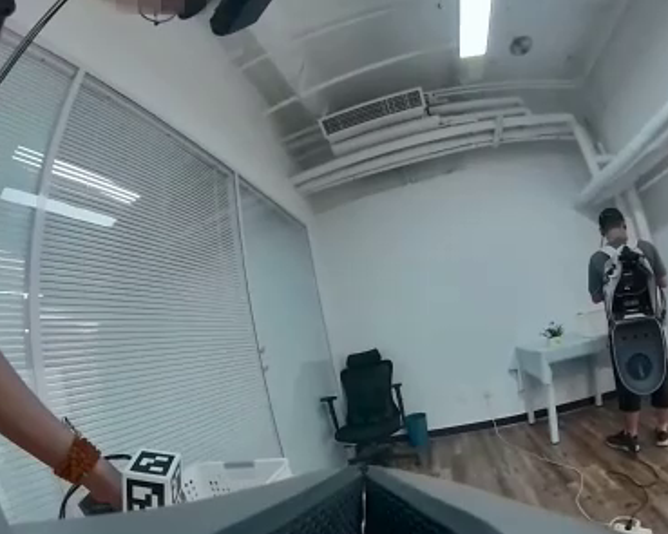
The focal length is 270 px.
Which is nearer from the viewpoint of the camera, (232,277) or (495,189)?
(232,277)

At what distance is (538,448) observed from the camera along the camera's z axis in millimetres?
1409

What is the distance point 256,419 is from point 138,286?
871 millimetres

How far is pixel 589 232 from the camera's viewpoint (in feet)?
6.906

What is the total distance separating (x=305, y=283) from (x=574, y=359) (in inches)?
105.54

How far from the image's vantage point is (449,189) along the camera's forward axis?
2702mm

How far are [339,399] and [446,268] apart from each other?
1.630 m

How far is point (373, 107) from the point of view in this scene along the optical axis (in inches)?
87.17

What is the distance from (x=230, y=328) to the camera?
1.380 m

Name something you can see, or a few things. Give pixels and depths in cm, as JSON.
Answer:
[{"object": "office chair", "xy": [373, 395], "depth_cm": 223.4}, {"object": "white desk", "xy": [556, 348], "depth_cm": 153.2}]

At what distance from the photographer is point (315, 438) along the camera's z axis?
5.700 feet

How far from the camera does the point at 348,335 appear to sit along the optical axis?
2.685m

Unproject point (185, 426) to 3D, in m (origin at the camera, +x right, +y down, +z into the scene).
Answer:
(-0.611, 0.594, 0.901)

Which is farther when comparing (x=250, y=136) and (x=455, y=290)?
(x=455, y=290)

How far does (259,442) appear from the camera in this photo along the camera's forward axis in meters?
1.232

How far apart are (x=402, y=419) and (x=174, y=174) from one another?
2202 millimetres

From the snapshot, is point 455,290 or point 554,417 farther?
point 455,290

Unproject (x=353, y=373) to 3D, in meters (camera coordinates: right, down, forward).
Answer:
(0.175, 0.991, 2.401)
